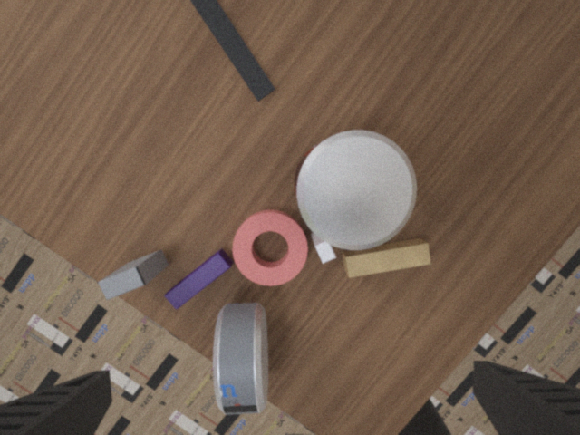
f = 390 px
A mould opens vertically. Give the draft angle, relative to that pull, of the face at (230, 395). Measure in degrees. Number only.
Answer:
78
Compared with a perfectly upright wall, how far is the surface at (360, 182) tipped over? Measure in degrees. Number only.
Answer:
90
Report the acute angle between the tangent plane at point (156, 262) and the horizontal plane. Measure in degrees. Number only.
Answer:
90
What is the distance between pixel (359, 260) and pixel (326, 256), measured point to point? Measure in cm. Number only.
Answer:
5
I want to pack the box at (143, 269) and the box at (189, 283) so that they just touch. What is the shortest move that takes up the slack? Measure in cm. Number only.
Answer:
2
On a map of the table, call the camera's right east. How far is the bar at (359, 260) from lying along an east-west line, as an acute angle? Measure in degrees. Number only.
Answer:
10
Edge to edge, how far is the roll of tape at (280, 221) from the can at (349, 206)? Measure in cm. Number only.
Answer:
1
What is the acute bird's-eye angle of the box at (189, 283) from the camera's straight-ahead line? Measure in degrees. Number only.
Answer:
54
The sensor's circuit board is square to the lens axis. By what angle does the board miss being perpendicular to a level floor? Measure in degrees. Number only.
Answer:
82
